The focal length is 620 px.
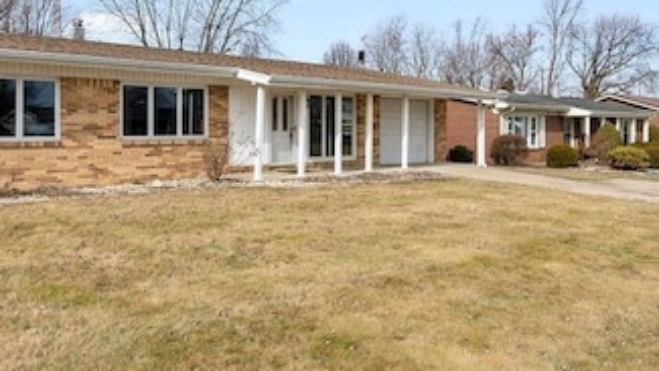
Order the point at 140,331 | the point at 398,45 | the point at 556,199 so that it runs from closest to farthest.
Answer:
the point at 140,331 → the point at 556,199 → the point at 398,45

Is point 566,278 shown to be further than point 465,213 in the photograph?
No

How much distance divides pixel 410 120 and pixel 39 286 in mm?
16720

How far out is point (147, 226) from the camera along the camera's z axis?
851cm

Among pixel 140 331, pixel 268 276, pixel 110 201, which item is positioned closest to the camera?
pixel 140 331

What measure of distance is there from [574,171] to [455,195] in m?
12.2

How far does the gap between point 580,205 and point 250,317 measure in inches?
364

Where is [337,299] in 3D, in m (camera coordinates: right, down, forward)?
(0.06, 1.01, 5.75)

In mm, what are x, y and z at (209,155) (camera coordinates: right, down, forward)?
(-2895, -748, 14768)

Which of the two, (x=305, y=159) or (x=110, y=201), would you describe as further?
(x=305, y=159)

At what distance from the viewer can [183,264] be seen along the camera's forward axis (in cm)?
670

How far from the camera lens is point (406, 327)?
203 inches

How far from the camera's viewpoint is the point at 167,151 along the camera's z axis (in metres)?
13.9

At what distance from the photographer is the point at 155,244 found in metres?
7.50

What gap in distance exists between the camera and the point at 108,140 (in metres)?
12.8

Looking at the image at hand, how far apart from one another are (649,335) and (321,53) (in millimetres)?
54455

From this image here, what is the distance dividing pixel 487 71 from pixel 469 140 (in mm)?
32847

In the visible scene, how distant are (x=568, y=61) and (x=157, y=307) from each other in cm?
5930

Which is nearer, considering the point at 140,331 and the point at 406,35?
the point at 140,331

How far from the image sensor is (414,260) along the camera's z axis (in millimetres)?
7327

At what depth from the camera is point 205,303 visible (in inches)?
215

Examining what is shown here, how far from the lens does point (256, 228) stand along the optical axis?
8756 millimetres

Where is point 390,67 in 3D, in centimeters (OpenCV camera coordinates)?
(536, -1061, 5537)
